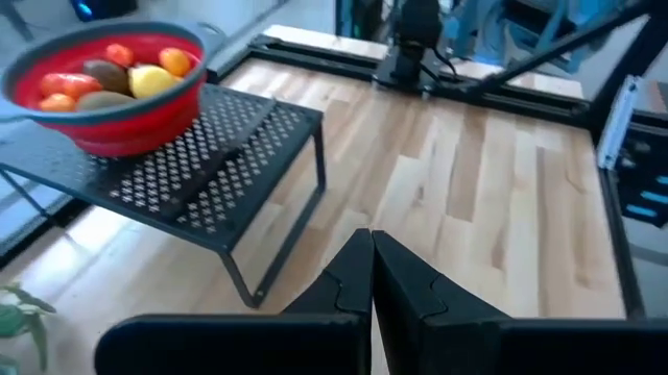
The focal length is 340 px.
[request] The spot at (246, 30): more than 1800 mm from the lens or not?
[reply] yes
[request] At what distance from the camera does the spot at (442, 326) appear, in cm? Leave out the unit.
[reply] 5.0
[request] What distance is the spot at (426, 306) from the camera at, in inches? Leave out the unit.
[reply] 2.4
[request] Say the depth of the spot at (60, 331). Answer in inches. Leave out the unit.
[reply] 14.5
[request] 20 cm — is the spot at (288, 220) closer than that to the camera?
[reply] no
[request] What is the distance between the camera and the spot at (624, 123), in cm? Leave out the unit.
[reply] 56.7
